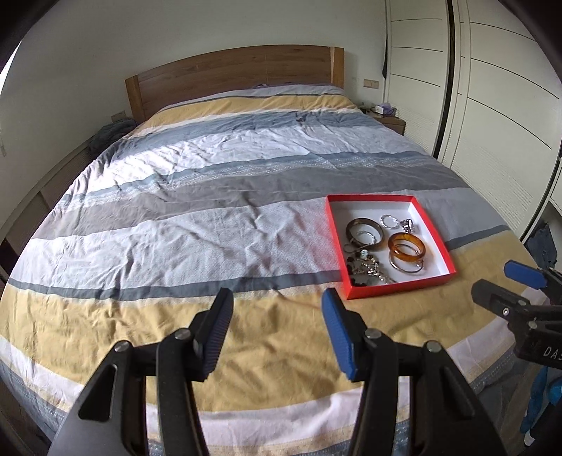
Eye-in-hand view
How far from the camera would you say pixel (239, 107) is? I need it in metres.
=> Approximately 1.165 metres
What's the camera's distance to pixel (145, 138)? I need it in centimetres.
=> Approximately 101.1 centimetres
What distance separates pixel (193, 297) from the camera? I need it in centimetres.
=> Approximately 30.4 centimetres
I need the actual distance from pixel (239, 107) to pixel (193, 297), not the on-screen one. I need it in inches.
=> Approximately 49.2 inches
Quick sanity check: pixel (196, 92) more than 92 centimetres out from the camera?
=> Yes
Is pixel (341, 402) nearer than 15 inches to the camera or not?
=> Yes
